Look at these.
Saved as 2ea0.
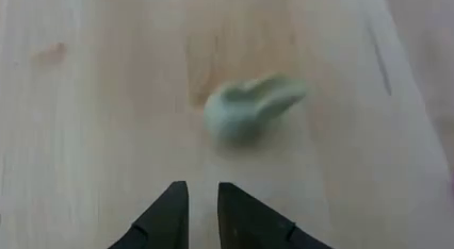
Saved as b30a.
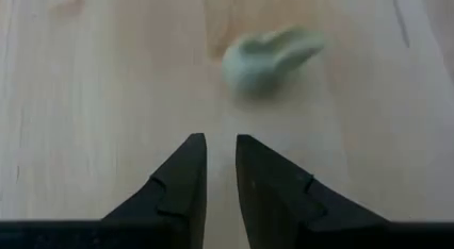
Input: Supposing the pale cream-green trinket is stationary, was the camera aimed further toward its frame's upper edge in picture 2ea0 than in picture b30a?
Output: yes
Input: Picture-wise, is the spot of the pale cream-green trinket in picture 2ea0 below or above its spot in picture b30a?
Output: below
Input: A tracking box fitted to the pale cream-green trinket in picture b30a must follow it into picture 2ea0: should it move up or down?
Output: down
